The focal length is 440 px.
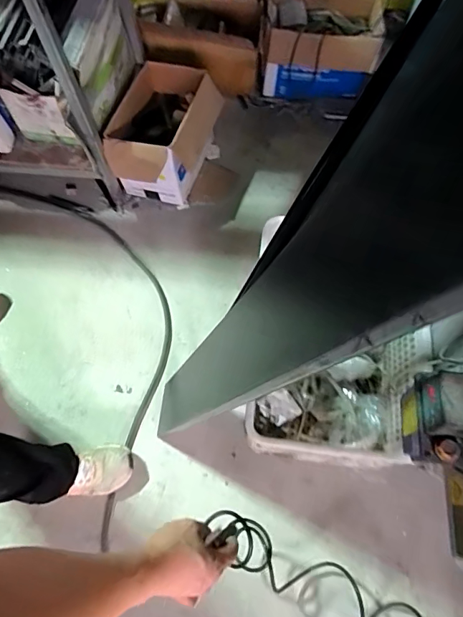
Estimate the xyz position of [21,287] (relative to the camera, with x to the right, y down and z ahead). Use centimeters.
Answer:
(-65.2, -6.4, 130.3)

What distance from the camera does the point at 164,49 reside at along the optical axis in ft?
4.991

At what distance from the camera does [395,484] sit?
105.8cm

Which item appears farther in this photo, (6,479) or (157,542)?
(6,479)

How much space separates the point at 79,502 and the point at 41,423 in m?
0.234

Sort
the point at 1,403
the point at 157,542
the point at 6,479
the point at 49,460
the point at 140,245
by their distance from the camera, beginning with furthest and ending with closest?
1. the point at 140,245
2. the point at 1,403
3. the point at 49,460
4. the point at 6,479
5. the point at 157,542

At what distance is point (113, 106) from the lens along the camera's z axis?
1336 millimetres

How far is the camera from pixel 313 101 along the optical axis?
1544 mm

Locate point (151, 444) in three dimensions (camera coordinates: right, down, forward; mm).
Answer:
(-207, 349, 1103)

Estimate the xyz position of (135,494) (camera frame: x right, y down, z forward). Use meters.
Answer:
(-0.239, 0.458, 1.059)

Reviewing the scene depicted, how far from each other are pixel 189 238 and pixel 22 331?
0.577 meters

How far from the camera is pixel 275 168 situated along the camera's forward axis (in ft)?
4.926

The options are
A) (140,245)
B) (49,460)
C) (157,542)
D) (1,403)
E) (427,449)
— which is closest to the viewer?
(157,542)

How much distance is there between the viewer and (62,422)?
3.736 feet

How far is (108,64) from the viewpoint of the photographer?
1244mm

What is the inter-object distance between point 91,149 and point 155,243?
0.330 m

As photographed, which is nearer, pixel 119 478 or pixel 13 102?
pixel 119 478

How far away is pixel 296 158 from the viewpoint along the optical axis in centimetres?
148.7

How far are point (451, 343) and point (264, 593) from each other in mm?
719

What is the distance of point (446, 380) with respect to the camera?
0.657m

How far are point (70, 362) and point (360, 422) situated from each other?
31.26 inches

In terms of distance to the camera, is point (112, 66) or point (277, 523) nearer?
point (277, 523)

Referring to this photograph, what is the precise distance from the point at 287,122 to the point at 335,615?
4.772ft
